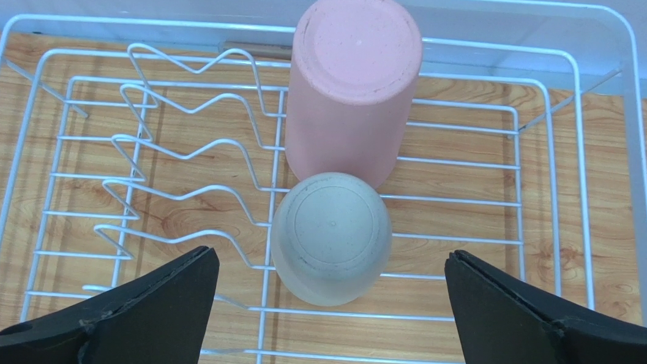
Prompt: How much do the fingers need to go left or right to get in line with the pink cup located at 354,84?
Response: 1.1 cm right

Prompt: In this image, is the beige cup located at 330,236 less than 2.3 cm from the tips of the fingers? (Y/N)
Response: N

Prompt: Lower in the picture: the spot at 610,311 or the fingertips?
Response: the spot at 610,311

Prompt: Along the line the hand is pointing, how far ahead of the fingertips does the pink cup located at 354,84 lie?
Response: around 7.5 cm

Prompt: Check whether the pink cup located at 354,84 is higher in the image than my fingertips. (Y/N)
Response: Y

